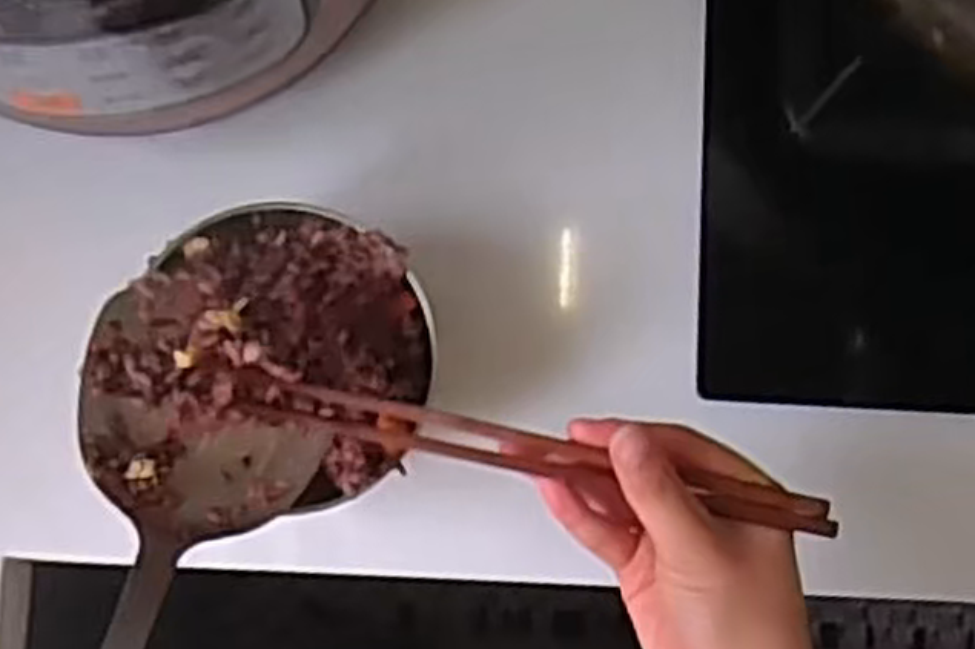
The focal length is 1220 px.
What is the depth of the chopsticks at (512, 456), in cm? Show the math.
Opposite edges: (253, 399), (835, 523)
Physical span ≈ 23.3 cm
Span in pixels = √((835 − 253)² + (523 − 399)²) = 595 px
Distance from the camera = focal length × physical span ÷ span in pixels = 1220 × 23.3 ÷ 595 = 47.8 cm
